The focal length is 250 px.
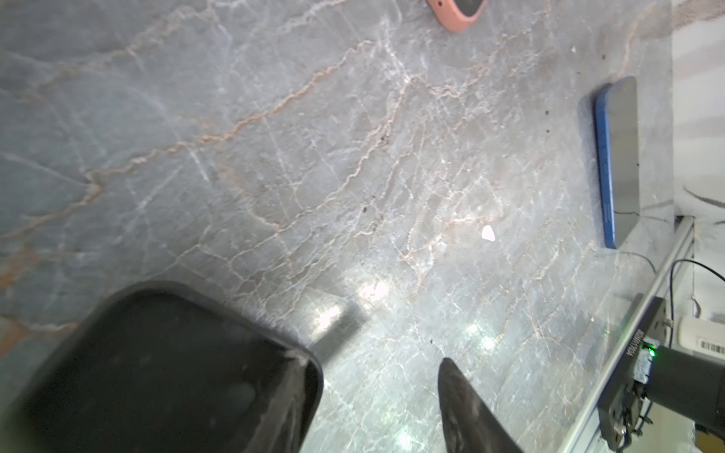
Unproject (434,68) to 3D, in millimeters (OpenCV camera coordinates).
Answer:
(32, -73, 128)

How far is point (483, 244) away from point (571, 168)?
123mm

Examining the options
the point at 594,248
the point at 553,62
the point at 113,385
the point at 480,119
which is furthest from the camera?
the point at 594,248

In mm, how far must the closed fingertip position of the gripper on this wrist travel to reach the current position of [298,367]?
26

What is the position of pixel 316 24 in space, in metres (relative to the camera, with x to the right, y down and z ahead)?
(-0.021, -0.071, 0.097)

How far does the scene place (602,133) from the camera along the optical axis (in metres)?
0.223

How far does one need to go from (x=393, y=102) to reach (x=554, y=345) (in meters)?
0.231

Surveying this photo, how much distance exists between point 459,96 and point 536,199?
0.325 ft

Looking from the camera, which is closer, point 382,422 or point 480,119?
point 382,422

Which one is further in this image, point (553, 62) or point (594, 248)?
point (594, 248)

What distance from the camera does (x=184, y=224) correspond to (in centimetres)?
8.0

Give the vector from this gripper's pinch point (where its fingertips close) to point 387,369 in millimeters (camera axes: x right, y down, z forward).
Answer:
(9, 17, 32)

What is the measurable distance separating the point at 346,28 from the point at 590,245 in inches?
10.75

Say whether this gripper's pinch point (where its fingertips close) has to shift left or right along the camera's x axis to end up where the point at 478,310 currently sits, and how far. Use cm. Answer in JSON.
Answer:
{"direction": "right", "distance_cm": 6.9}

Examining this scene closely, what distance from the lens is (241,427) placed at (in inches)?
2.43

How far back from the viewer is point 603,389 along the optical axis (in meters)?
0.275

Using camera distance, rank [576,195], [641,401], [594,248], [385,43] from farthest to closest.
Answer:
1. [641,401]
2. [594,248]
3. [576,195]
4. [385,43]

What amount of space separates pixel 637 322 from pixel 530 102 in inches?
13.27

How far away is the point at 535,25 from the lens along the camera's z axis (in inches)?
6.68

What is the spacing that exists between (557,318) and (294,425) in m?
0.225

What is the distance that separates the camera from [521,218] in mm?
177

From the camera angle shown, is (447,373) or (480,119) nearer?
(447,373)

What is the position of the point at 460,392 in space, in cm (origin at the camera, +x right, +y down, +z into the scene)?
(2.6, 4.6, 7.4)

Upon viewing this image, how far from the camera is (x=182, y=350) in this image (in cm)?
7.9

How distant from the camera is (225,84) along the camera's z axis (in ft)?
0.273

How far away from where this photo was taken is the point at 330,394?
11.1cm

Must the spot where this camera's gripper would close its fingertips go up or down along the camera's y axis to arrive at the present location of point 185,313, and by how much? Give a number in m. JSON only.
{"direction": "up", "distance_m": 0.024}
